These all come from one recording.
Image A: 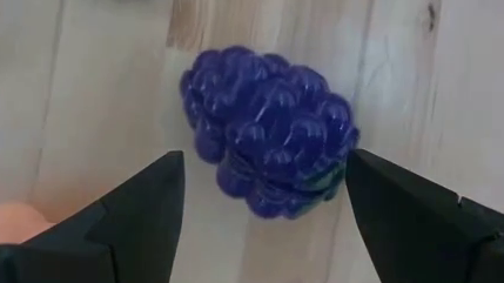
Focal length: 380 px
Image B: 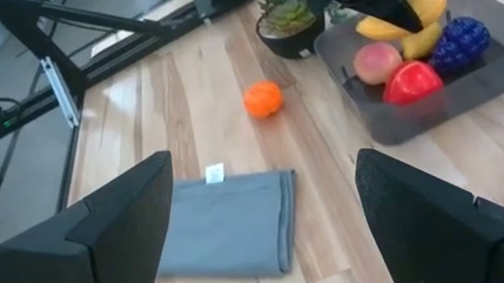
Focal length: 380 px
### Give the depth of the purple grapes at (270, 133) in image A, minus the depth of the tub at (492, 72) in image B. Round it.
-10 inches.

